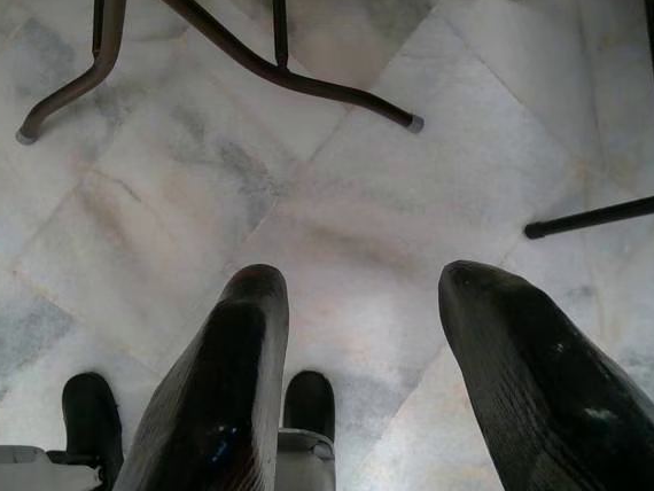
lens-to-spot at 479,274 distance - 9.2 cm
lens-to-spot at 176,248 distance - 69.4 cm
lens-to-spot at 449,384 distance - 65.7 cm
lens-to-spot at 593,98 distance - 76.3 cm
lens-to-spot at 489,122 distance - 74.2 cm
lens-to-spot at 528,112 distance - 74.9 cm
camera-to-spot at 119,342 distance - 66.5 cm
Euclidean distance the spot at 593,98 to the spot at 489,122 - 18.2 cm
